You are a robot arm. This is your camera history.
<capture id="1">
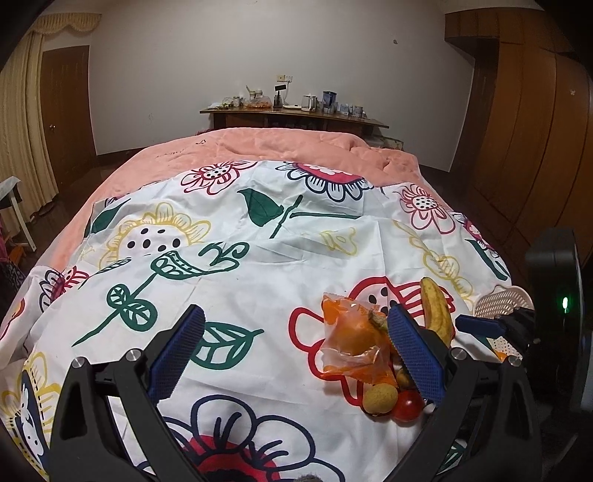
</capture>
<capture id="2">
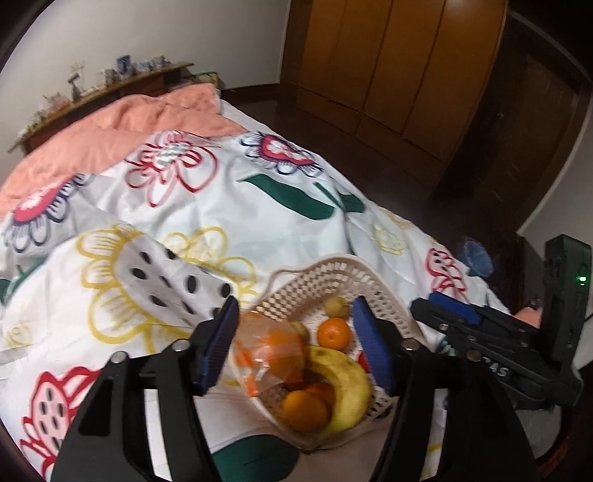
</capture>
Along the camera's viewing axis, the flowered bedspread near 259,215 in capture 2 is 12.5 inches out.
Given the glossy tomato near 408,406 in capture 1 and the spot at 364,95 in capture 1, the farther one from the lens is the spot at 364,95 in capture 1.
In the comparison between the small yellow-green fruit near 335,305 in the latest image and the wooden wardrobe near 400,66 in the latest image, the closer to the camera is the small yellow-green fruit.
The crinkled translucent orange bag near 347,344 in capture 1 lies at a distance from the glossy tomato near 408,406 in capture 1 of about 3.1 inches.
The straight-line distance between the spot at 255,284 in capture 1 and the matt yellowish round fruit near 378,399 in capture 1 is 6.4 inches.
